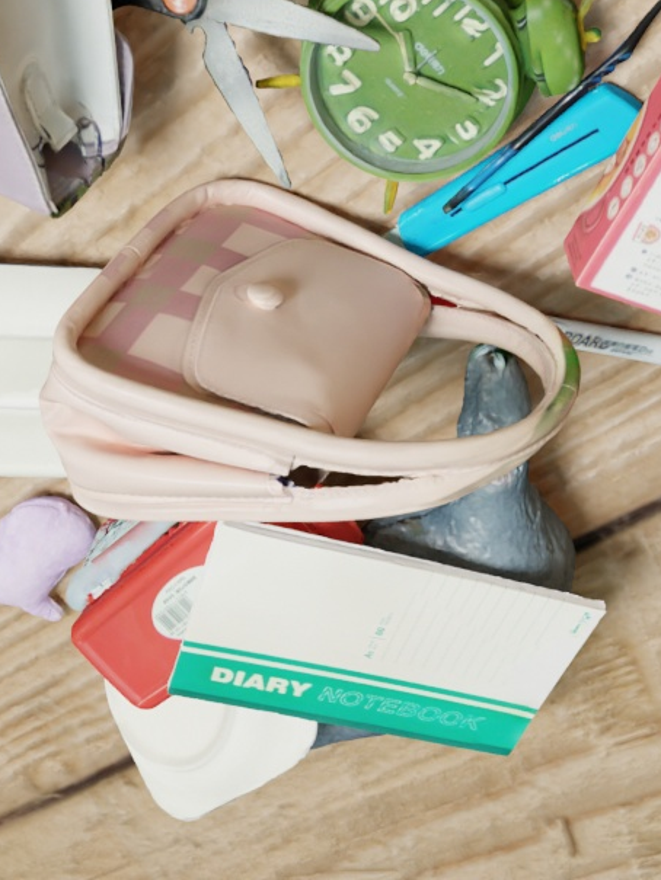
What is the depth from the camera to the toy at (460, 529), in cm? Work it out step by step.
Edges: (529, 391), (312, 745)
Physical span across the line of sight ≈ 24.4 cm
Span in pixels = √((529 − 312)² + (745 − 391)²) = 415 px
Focal length ≈ 1340 px
Depth = focal length × physical span ÷ span in pixels = 1340 × 24.4 ÷ 415 = 78.8 cm
